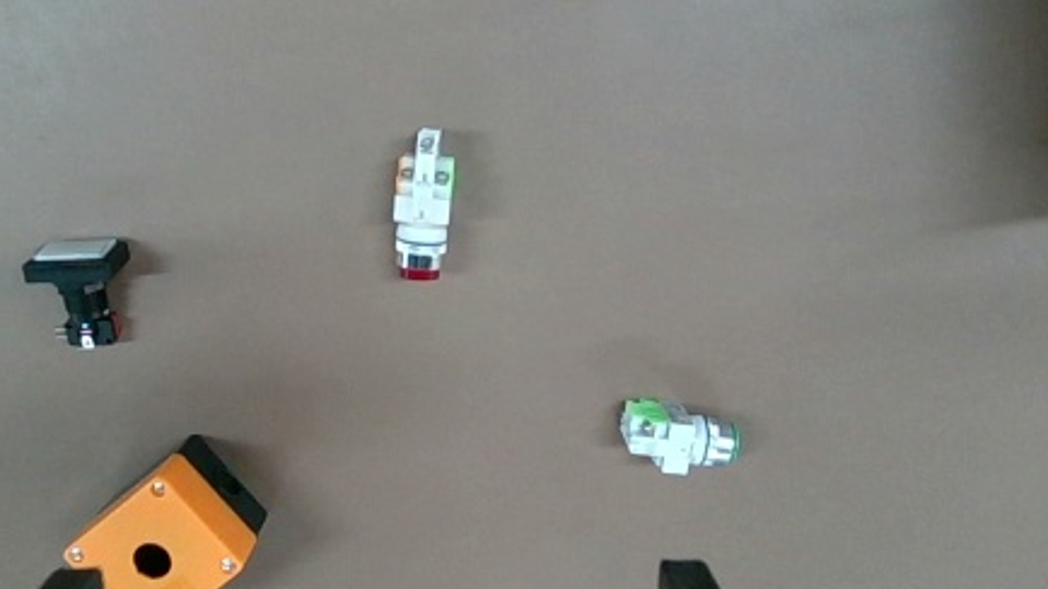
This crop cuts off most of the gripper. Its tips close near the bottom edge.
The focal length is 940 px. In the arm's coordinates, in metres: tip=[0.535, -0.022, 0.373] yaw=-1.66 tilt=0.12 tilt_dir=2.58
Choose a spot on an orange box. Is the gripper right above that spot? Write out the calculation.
Orange box: at (175, 541)
Spot straight below the gripper: (464, 214)
Offset right in the image ≈ -0.162 m
Offset up in the image ≈ -0.171 m
Image right, in the arm's axes = (cos(yaw), sin(yaw)) = (cos(-1.66), sin(-1.66)) = (-0.089, -0.996)
Image up, in the arm's axes = (-sin(yaw), cos(yaw)) = (0.996, -0.089)
Move = offset right × image right + offset up × image up = -0.162 × (-0.089, -0.996) + (-0.171) × (0.996, -0.089) = (-0.156, 0.177) m
Goal = tip + move = (0.535, -0.022) + (-0.156, 0.177) = (0.379, 0.155) m
Distance to move = √((-0.156)² + 0.177²) = 0.236 m
Lined up (within 0.02 m)? 0.236 ≥ 0.02, so no
